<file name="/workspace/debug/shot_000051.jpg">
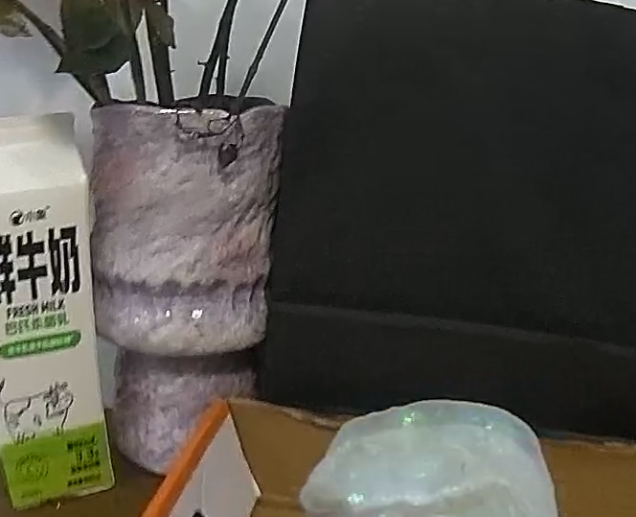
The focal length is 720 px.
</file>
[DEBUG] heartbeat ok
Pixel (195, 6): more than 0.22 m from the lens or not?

Yes

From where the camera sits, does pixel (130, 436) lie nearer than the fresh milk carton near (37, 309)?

No

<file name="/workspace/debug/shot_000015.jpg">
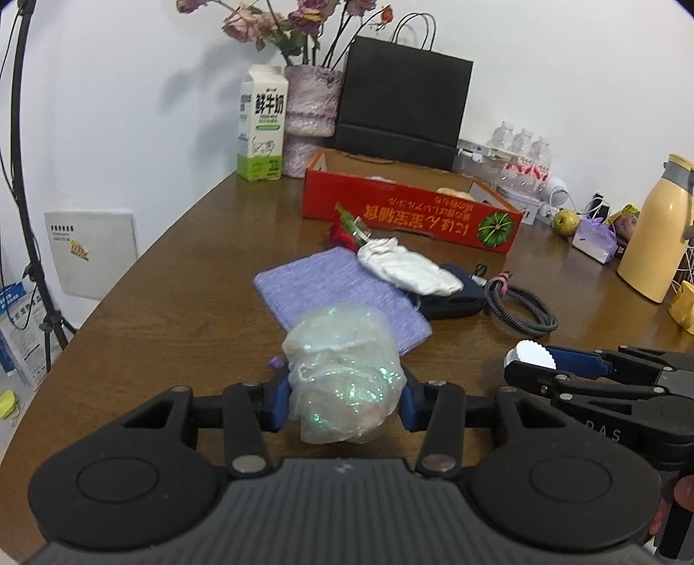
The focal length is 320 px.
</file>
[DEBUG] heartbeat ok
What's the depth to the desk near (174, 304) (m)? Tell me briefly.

Close to 0.245 m.

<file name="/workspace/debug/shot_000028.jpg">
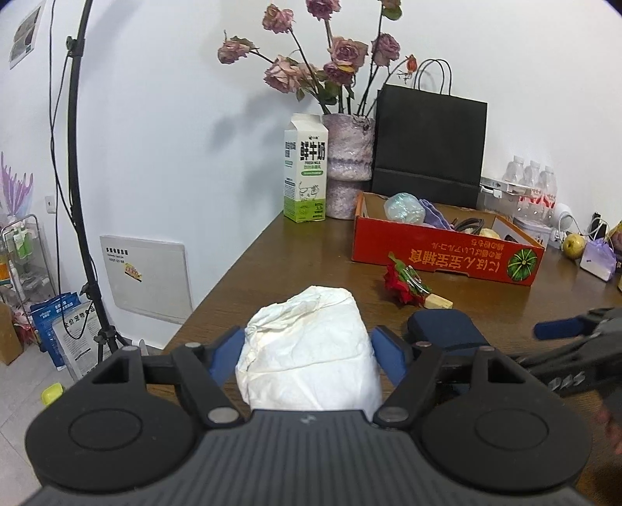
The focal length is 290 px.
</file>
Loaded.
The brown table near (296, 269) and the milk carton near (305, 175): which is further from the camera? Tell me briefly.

The milk carton.

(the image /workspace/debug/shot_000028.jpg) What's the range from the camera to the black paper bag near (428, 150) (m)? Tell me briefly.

Roughly 0.571 m from the viewpoint.

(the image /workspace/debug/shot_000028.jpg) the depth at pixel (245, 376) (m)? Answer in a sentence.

It's roughly 0.121 m from the lens.

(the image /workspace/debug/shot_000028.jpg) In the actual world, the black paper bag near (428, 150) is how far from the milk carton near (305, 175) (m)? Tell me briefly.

Just about 0.279 m.

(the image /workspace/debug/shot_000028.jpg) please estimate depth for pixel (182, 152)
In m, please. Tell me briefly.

Roughly 0.764 m from the viewpoint.

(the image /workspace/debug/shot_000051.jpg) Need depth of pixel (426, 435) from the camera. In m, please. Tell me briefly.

Around 0.132 m.

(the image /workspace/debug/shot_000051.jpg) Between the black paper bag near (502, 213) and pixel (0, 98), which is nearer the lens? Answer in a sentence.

The nearer one is the black paper bag near (502, 213).

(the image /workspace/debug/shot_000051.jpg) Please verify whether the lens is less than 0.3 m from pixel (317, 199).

No

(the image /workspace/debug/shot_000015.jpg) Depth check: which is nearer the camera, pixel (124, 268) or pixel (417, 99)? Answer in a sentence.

Pretty sure it's pixel (417, 99).

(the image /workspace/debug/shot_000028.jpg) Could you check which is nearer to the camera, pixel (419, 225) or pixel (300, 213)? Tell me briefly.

Pixel (419, 225), by the look of it.

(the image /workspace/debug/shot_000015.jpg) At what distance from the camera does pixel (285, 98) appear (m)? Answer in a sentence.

It's about 0.529 m away.

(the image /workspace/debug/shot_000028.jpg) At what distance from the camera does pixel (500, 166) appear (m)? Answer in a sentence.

Its depth is about 0.642 m.

